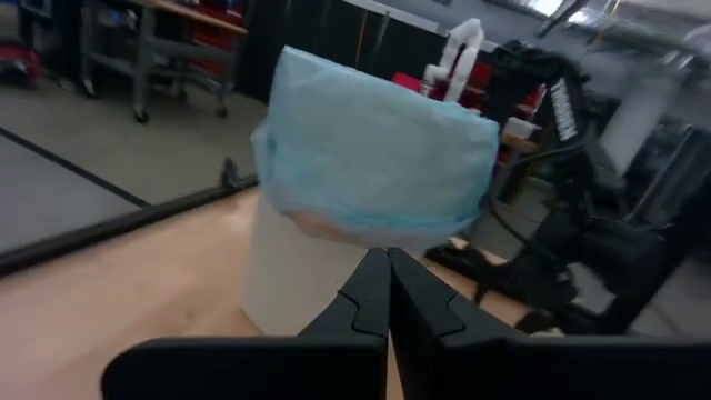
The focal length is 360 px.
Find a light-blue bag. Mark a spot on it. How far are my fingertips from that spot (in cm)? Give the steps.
Where the fingertips would meet: at (391, 265), depth ≈ 11.0 cm
Light-blue bag: at (376, 155), depth ≈ 27.7 cm
Forward = object depth − fingertip depth = 27.7 − 11.0 = 16.7 cm
Right of the fingertips ≈ 0.4 cm
Down from the fingertips ≈ -5.6 cm
Straight-line distance = √(forward² + right² + down²) = √(16.7² + 0.4² + (-5.6)²) = 17.6 cm
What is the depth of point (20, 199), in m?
1.705
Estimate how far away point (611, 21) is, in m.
4.079
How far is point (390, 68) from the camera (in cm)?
419.7
